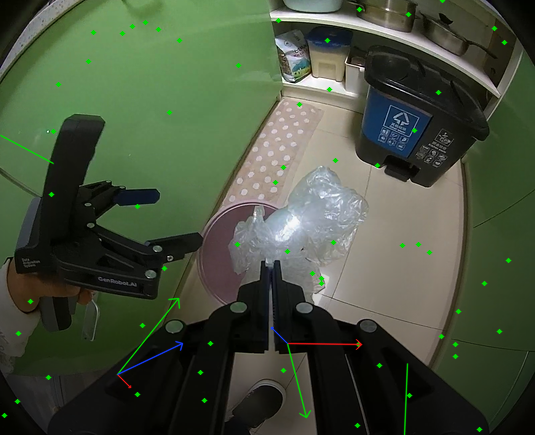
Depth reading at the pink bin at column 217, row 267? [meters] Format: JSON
{"value_m": 0.423}
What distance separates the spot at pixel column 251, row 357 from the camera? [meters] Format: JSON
{"value_m": 0.538}
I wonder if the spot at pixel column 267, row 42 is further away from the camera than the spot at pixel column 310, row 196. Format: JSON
{"value": true}
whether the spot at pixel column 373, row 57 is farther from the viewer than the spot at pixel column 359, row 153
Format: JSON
{"value": false}
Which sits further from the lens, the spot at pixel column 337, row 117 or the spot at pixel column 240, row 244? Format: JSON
{"value": "spot at pixel column 337, row 117"}
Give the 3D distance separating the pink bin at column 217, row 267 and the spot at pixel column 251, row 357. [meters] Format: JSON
{"value_m": 0.362}
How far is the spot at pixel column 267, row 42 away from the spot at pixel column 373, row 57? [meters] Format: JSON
{"value_m": 0.381}
